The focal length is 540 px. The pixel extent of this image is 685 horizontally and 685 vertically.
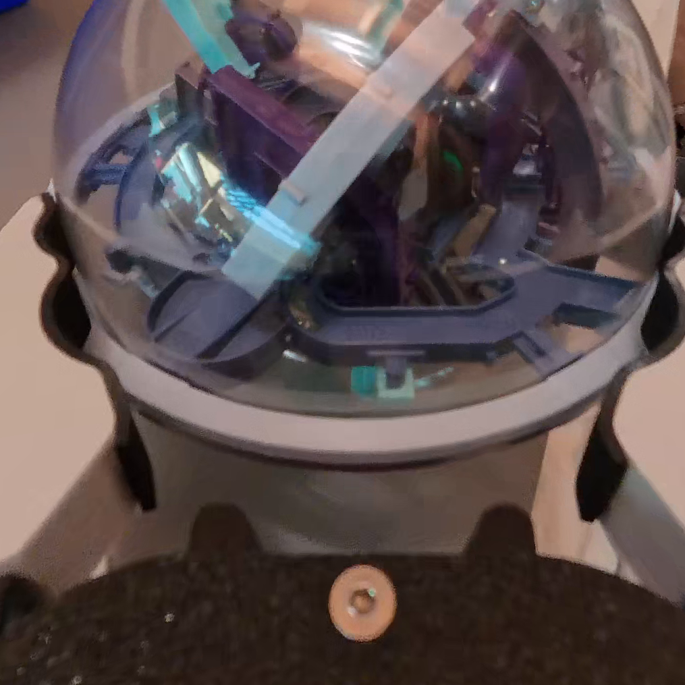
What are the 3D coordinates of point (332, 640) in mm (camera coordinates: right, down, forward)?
(-1, 25, 54)

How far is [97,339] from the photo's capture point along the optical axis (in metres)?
0.110

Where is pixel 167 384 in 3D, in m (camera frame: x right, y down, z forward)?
(-0.031, 0.006, 0.103)

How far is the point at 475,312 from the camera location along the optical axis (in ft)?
0.317

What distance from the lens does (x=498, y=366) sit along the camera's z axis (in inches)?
3.88

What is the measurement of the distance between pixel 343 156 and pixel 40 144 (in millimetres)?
188

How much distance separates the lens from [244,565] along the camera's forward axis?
0.193ft

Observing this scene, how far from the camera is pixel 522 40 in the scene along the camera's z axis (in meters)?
0.089

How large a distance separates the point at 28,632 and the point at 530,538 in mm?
49

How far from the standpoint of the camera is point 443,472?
206 mm

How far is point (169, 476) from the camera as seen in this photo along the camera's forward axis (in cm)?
18.2

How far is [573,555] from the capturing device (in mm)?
222

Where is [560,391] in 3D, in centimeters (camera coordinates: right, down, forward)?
(4.0, 0.8, 10.0)

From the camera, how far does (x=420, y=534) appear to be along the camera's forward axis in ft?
0.642
